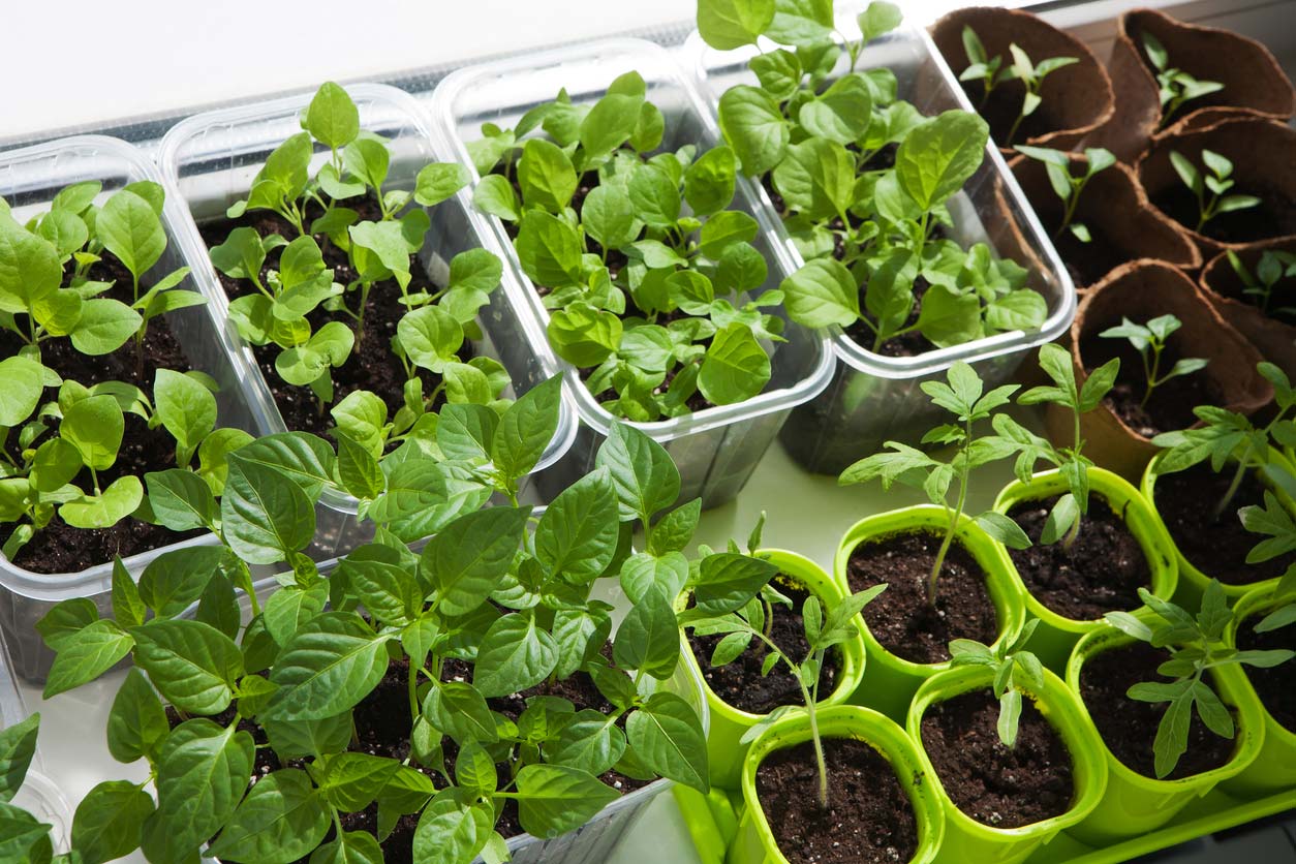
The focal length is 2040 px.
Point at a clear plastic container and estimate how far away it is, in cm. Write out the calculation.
Pixel: (228, 178)
Edges: (233, 108), (524, 492)
Size in pixels = √((524 − 233)² + (492 − 108)²) = 482 px
Actual size ≈ 15.9 cm
Distance from the camera = focal length × actual size / size in pixels = 2040 × 15.9 / 482 = 67.3 cm
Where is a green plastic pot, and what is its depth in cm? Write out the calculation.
Pixel: (743, 720)
Edges: (712, 782), (831, 578)
Size in pixels = √((831 − 712)² + (782 − 578)²) = 236 px
Actual size ≈ 7.3 cm
Distance from the camera = focal length × actual size / size in pixels = 2040 × 7.3 / 236 = 63.1 cm
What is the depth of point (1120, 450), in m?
0.70
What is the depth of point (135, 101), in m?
0.69
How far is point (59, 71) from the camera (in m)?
0.68
